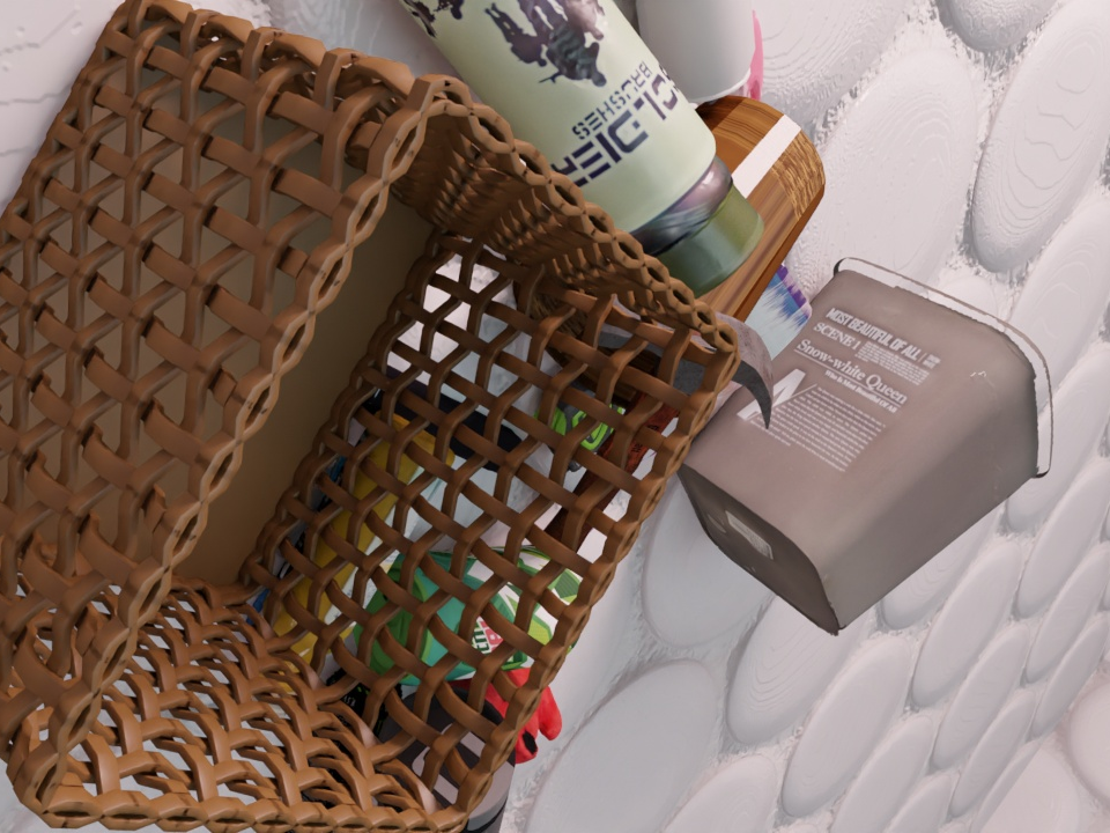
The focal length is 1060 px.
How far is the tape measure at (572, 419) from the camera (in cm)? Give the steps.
Edges: (621, 404), (568, 471)
Actual size across the view ≈ 5.8 cm
Apparent size = √((621 − 568)² + (471 − 404)²) = 85 px
Distance = focal length × actual size / apparent size = 1060 × 5.8 / 85 = 72.3 cm
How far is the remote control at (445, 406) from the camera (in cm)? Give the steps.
Edges: (386, 372), (522, 440)
Actual size across the view ≈ 9.4 cm
Apparent size = √((522 − 386)² + (440 − 372)²) = 152 px
Distance = focal length × actual size / apparent size = 1060 × 9.4 / 152 = 65.6 cm
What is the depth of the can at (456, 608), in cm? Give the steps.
Edges: (365, 607), (580, 585)
Actual size across the view ≈ 14.1 cm
Apparent size = √((580 − 365)² + (607 − 585)²) = 216 px
Distance = focal length × actual size / apparent size = 1060 × 14.1 / 216 = 69.2 cm
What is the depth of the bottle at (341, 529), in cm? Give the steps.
Edges: (406, 419), (276, 635)
Actual size across the view ≈ 14.4 cm
Apparent size = √((406 − 276)² + (635 − 419)²) = 252 px
Distance = focal length × actual size / apparent size = 1060 × 14.4 / 252 = 60.6 cm
